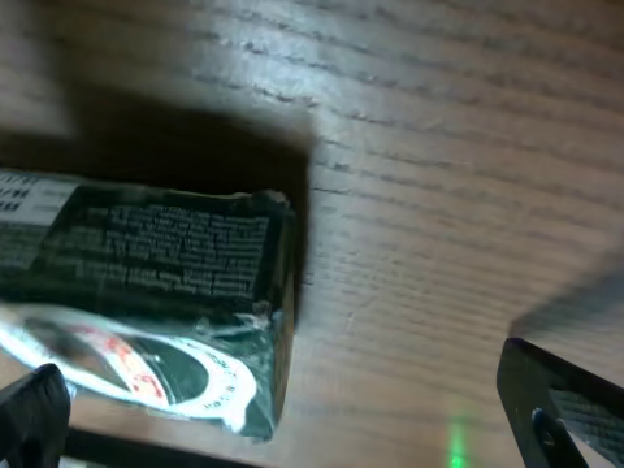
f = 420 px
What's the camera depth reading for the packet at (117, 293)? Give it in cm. 6.0 cm
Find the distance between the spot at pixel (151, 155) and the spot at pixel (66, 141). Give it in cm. 1.5 cm
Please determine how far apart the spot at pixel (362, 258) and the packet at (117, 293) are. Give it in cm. 4.6 cm
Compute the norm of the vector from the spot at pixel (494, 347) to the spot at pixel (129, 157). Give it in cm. 9.6 cm
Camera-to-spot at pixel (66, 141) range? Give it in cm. 6.7 cm
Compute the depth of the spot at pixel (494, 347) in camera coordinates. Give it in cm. 11.0 cm
